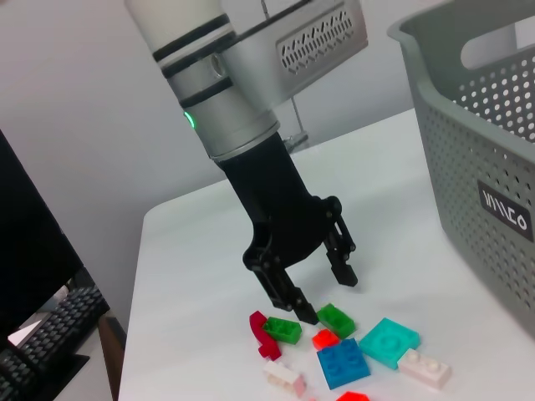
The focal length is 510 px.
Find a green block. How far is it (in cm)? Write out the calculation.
Location: (336, 318)
Edges: (321, 309), (352, 333)
Size in the image = sqrt((352 - 321)**2 + (333 - 309)**2) = 39 px
True size ~ 3.3 cm
Depth = focal length * true size / size in the image = 510 * 3.3 / 39 = 43.2 cm
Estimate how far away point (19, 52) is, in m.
0.649
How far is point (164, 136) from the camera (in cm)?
73.2
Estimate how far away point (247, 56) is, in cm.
29.8
